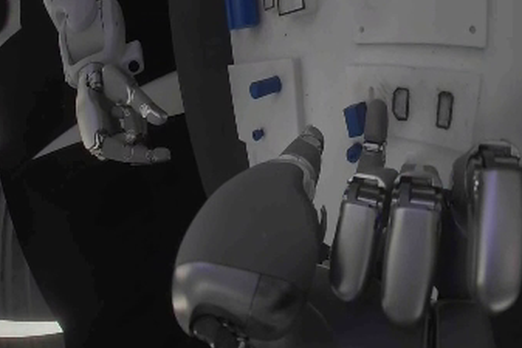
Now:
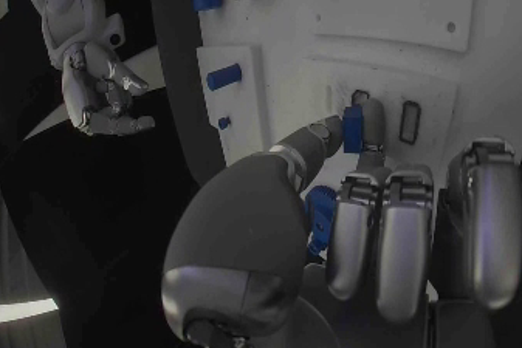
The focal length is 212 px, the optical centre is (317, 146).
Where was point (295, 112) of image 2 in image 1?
[334, 117]
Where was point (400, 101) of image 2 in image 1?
[435, 92]
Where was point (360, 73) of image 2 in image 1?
[400, 73]
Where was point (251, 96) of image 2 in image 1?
[290, 105]
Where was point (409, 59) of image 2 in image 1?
[440, 59]
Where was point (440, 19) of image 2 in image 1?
[463, 24]
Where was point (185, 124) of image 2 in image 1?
[205, 146]
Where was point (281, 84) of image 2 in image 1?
[321, 92]
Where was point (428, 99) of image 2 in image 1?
[458, 89]
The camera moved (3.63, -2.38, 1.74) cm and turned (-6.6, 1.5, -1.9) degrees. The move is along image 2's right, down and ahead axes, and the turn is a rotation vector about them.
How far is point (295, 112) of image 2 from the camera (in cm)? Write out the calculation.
Same point in image 1: (334, 117)
Lens distortion: too large to triangulate
Depth by eye ≈ 20.6 cm
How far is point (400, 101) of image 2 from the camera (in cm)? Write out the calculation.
Same point in image 1: (435, 92)
Lens distortion: too large to triangulate
Depth by eye ≈ 12.7 cm
